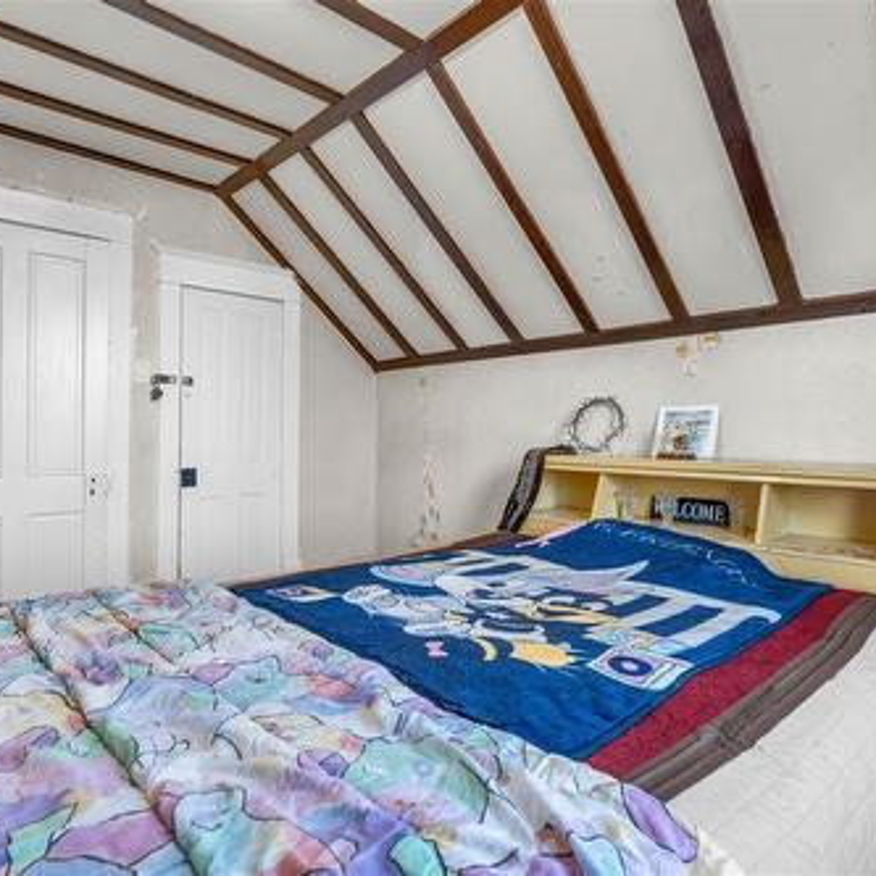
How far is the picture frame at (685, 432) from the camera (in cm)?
267.8
